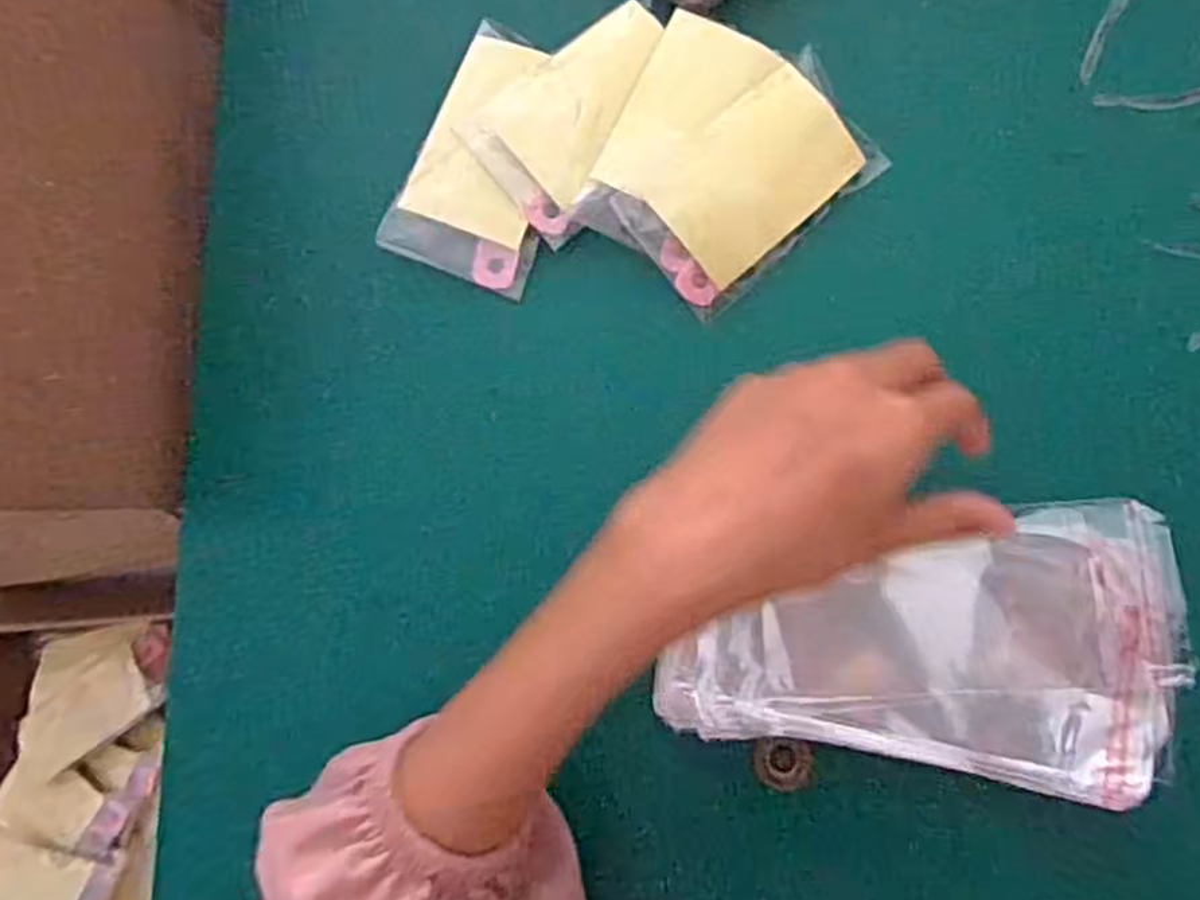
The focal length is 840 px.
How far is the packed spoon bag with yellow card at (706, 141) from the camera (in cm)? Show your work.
Endpoints: (798, 62), (649, 260)
Real span ≈ 11.4 cm
Span in the image = √((798 − 649)² + (260 − 62)²) = 248 px
Distance = focal length × real span / span in the image = 840 × 11.4 / 248 = 38.6 cm
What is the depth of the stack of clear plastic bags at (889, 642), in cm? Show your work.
Endpoints: (666, 652), (1173, 738)
Real span ≈ 20.2 cm
Span in the image = √((1173 − 666)² + (738 − 652)²) = 514 px
Distance = focal length × real span / span in the image = 840 × 20.2 / 514 = 33.0 cm
